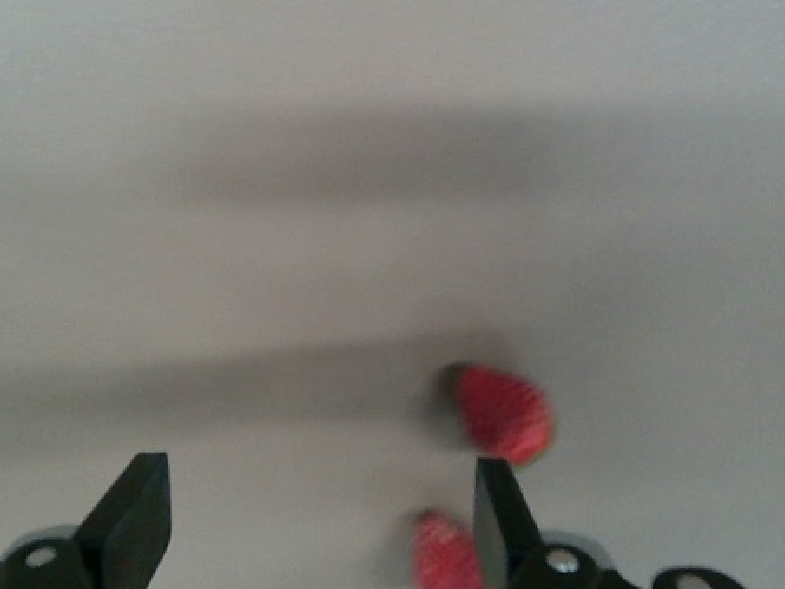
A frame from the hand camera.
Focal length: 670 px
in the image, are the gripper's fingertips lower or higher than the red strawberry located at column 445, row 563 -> higher
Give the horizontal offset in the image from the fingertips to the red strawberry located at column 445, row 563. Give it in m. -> right 0.040 metres
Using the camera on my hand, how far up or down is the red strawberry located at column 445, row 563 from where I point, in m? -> down 0.075 metres
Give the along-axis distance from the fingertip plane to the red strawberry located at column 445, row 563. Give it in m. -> 0.083 metres
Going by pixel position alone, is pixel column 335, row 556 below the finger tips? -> yes
